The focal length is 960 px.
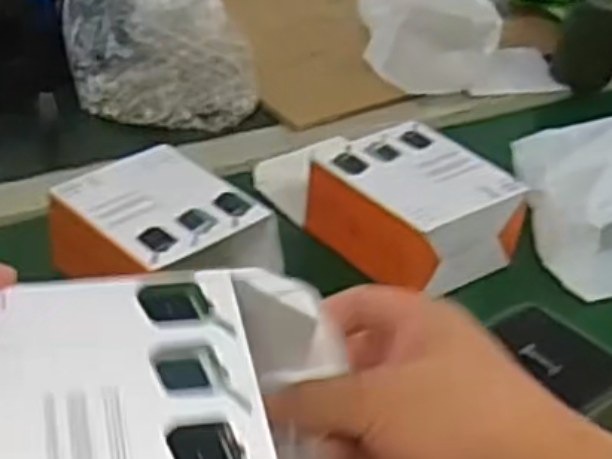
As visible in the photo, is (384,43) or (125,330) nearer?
(125,330)

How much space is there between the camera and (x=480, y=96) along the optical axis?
0.89m

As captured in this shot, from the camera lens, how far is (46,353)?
0.33 meters

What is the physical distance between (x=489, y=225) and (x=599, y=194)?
0.250 feet

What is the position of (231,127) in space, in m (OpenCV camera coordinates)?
(-0.063, -0.087, 0.813)

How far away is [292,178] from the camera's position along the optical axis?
0.75m

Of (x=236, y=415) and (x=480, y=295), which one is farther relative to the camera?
(x=480, y=295)

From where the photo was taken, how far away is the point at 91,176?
2.061ft

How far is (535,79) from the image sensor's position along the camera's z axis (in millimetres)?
921

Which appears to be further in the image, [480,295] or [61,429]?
[480,295]

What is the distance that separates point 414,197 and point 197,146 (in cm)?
23.5

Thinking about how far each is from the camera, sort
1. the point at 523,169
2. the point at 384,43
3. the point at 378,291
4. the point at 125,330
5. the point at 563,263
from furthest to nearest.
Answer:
the point at 384,43 > the point at 523,169 > the point at 563,263 > the point at 378,291 > the point at 125,330

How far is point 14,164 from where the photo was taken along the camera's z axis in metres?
0.73

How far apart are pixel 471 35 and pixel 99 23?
1.067ft

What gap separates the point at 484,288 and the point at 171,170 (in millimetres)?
238

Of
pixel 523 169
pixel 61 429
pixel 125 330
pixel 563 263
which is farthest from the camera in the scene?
pixel 523 169

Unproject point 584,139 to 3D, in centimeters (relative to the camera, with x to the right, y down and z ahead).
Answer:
(21.3, -7.0, 77.3)

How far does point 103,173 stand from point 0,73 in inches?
12.33

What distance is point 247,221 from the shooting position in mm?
598

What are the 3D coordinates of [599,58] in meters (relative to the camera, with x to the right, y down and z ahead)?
(0.267, -0.156, 0.919)

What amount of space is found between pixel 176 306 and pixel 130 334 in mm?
22

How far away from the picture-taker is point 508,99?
88.8 cm

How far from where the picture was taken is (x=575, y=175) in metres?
0.71
